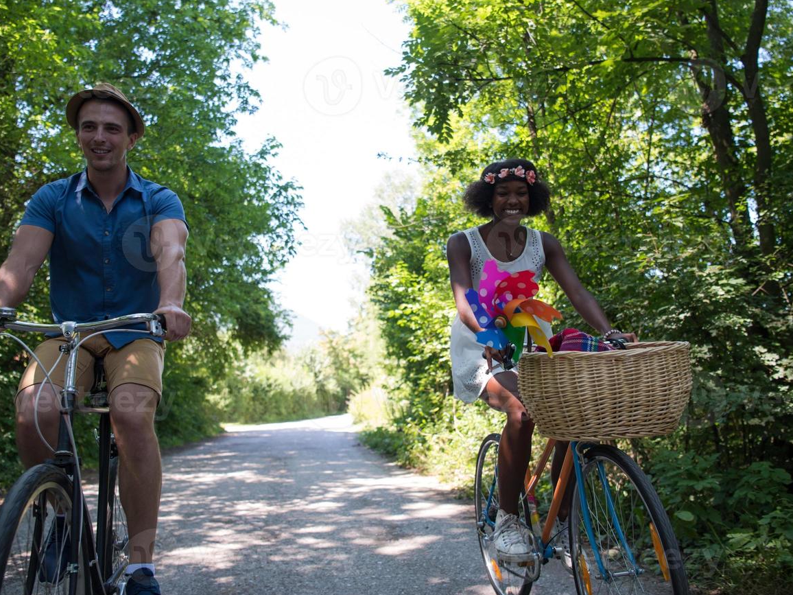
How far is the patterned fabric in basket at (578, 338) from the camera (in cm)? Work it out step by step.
Opposite edges: (550, 344), (612, 344)
Real size ≈ 27.6 cm
Size in pixels = 612 - 550 = 62 px
Focal length ≈ 740 px
Distance = focal length * real size / size in pixels = 740 * 27.6 / 62 = 329.4 cm
